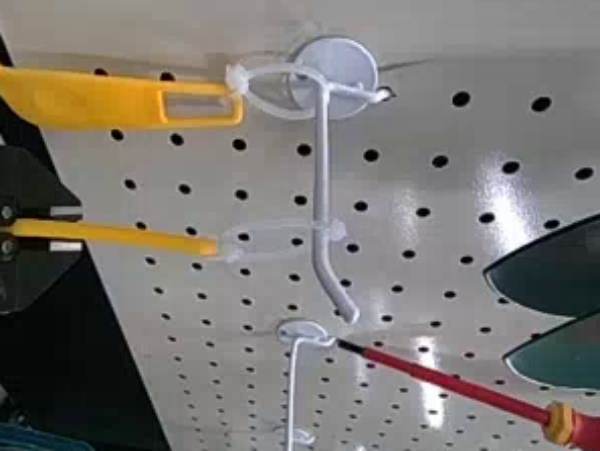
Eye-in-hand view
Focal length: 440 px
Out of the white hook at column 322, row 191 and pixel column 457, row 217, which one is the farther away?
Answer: pixel column 457, row 217
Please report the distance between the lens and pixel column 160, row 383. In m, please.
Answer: around 0.368 metres
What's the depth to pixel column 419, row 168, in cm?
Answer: around 19.9 centimetres
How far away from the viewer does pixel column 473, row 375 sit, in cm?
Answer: around 31.1 centimetres
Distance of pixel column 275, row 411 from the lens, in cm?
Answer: around 38.2 centimetres
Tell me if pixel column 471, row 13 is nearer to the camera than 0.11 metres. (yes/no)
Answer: no
